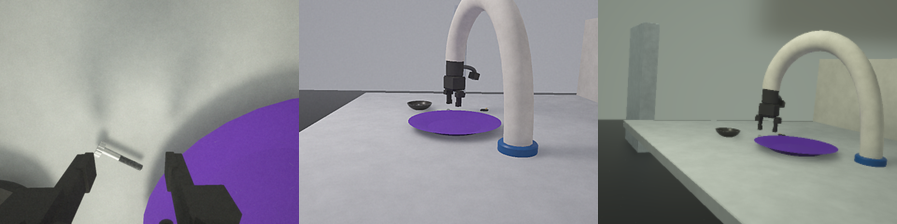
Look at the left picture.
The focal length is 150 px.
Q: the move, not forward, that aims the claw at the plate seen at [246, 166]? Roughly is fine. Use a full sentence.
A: The sideways and vertical offset from the gripper's axis to the plate seen at [246, 166] is 110 millimetres to the right and 31 millimetres down.
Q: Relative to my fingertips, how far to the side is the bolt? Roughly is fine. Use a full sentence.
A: The left/right gap between the gripper fingers and the bolt measures 15 millimetres to the left.
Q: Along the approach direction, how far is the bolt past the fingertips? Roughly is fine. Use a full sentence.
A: Moving straight along its axis, the tool tip reaches the level of the bolt after 22 millimetres.
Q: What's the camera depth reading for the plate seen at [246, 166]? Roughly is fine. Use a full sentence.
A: The plate seen at [246, 166] appears at a camera distance of 147 millimetres.
